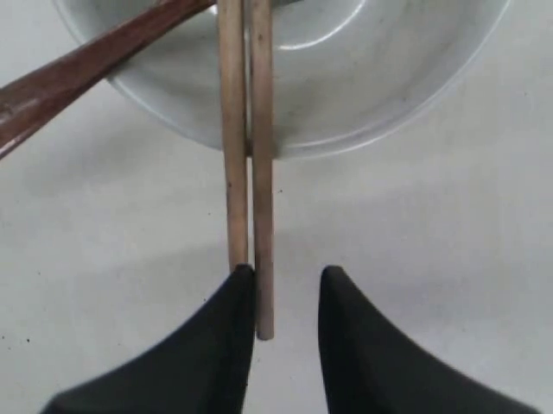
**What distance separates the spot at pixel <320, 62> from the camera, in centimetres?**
16.0 cm

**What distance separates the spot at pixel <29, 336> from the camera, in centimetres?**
21.7 cm

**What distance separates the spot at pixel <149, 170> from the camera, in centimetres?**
18.7 cm

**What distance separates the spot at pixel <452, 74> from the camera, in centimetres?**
11.7 cm

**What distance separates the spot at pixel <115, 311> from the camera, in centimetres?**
21.0 cm

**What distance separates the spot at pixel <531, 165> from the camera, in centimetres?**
17.8 cm

